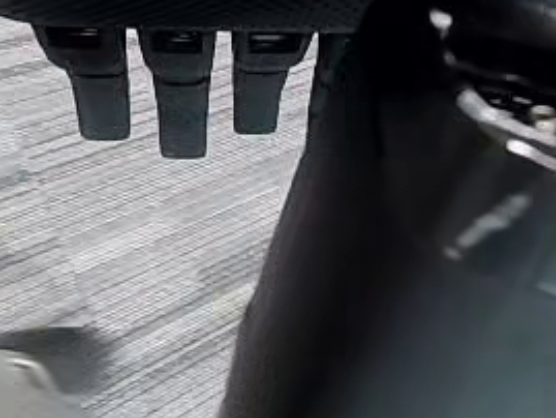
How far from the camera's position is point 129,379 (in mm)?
572

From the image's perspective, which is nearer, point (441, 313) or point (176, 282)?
point (441, 313)

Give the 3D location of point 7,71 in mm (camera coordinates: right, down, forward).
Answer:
(-252, -127, 560)

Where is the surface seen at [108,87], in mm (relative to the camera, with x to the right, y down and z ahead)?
(-38, -27, 136)

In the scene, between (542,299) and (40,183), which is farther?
(40,183)

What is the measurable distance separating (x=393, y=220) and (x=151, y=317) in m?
0.552

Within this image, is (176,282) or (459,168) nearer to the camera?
(459,168)

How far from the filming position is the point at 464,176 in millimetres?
57

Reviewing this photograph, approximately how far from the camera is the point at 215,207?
2.072 feet

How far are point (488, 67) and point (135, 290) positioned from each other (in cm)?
55.3

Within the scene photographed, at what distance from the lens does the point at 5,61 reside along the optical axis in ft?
1.841

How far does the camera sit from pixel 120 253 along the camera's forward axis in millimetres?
584

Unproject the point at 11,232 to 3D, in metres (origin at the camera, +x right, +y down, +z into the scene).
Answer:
(-0.235, 0.021, 0.544)

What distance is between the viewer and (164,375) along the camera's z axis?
0.586m

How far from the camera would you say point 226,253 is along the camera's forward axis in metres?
0.629

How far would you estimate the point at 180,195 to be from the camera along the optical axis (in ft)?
2.025

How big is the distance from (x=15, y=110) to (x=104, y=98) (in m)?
0.468

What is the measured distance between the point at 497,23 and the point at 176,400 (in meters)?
0.573

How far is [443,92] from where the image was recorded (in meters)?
0.057

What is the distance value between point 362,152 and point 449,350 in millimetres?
21
